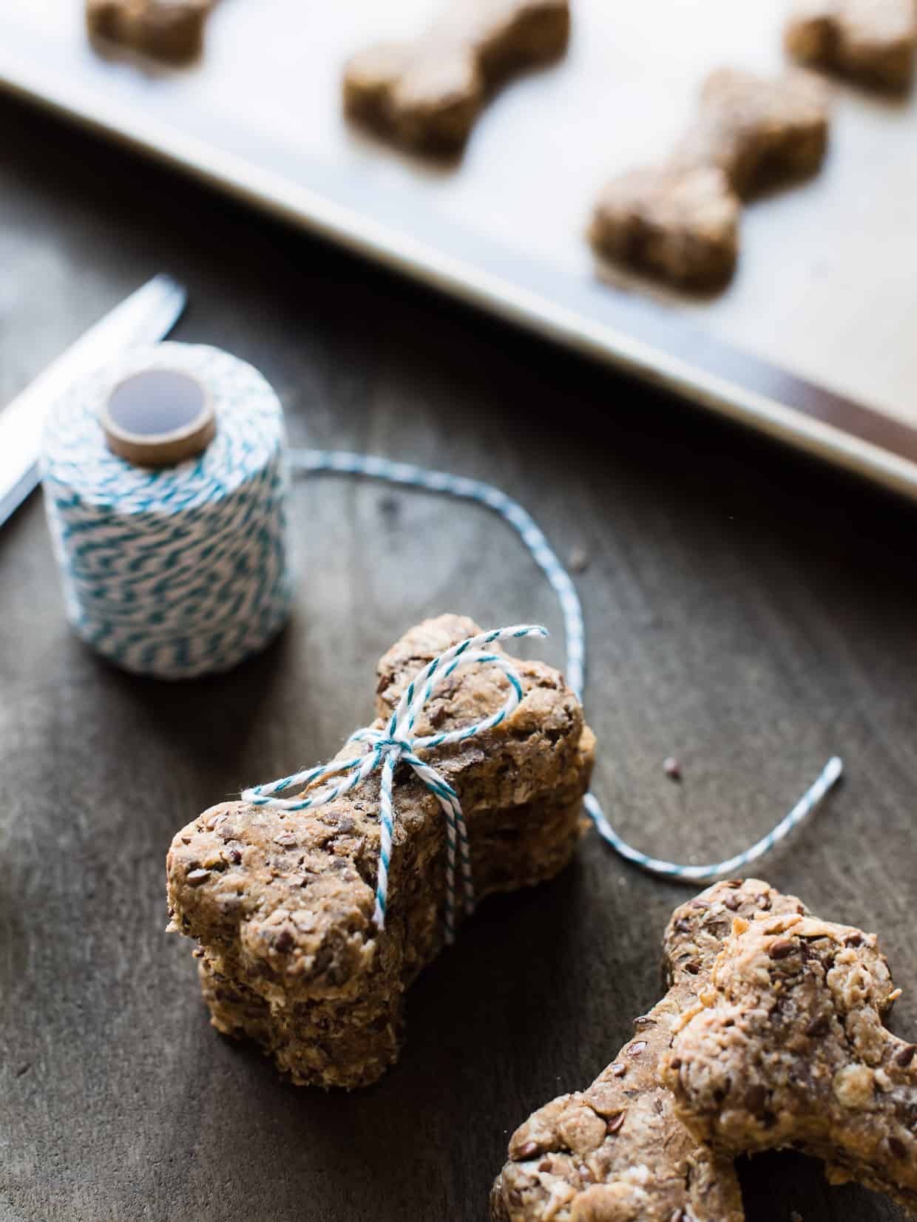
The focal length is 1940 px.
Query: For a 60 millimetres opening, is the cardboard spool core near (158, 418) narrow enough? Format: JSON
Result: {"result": true}
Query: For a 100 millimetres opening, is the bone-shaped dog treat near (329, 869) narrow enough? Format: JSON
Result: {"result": true}
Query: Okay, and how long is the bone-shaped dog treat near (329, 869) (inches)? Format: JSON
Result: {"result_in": 3.6}
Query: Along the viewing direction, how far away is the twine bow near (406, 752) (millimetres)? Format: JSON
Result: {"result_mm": 364}
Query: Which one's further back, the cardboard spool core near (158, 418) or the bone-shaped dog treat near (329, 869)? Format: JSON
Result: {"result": "cardboard spool core"}
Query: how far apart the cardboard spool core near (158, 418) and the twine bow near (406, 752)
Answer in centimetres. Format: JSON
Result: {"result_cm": 10.0}
